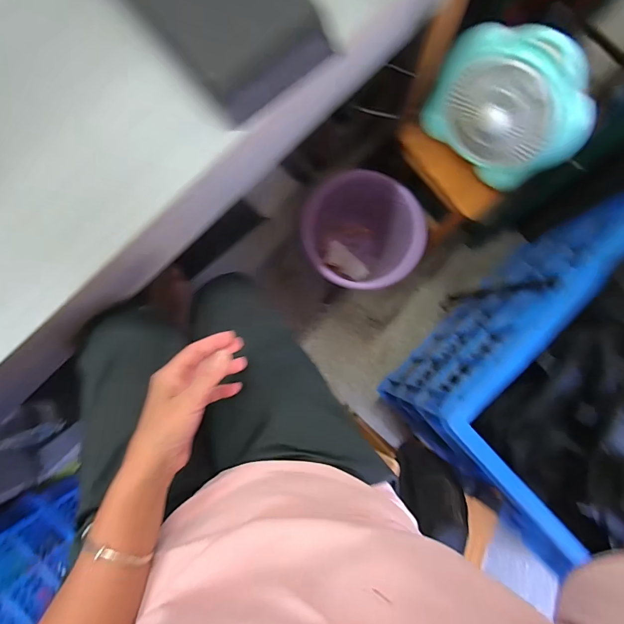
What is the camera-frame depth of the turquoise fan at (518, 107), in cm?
65.6
